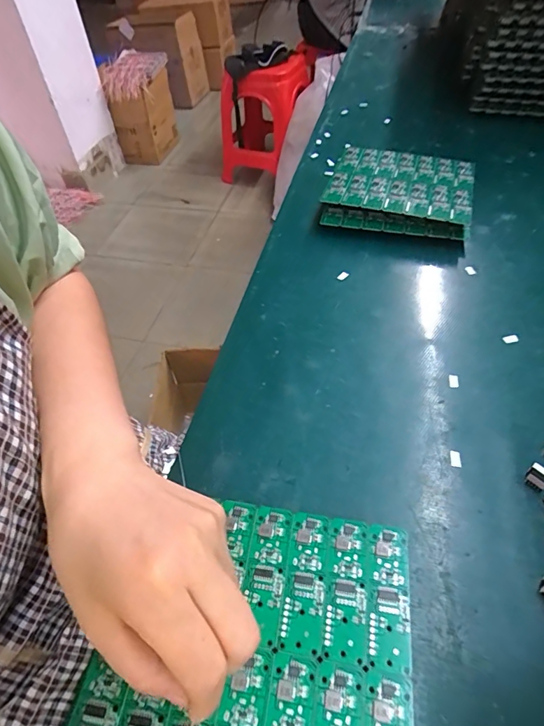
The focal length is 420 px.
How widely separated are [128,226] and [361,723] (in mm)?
1862

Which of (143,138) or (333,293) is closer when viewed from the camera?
(333,293)

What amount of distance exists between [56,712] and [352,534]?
0.221m

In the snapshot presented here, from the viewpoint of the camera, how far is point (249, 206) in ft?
5.555

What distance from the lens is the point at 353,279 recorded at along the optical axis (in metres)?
0.398

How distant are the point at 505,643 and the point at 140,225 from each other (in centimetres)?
184.6

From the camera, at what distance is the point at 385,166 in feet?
1.583

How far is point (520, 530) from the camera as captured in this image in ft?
0.814

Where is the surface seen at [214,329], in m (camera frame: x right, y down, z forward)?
(-0.189, -0.109, 1.379)

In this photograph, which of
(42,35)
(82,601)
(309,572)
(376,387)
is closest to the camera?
(82,601)

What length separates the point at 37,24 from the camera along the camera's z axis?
4.993ft

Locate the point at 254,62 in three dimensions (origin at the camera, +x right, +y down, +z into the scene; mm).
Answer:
(-63, -1096, 1533)

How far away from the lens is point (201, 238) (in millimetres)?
1632

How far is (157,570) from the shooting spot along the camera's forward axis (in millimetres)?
160

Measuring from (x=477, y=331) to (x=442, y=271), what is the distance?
3.17 inches

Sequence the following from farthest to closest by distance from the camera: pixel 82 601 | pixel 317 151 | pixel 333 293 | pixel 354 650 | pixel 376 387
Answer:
pixel 317 151
pixel 333 293
pixel 376 387
pixel 354 650
pixel 82 601

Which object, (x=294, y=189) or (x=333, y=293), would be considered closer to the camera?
(x=333, y=293)

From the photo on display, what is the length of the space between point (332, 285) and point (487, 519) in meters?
0.232

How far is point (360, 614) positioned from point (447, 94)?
2.484 feet

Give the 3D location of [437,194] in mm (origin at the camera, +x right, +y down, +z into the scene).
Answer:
(173, -176, 439)

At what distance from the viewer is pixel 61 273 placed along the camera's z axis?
308mm

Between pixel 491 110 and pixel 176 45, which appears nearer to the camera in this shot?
pixel 491 110

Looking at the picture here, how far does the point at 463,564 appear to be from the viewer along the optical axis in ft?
0.775
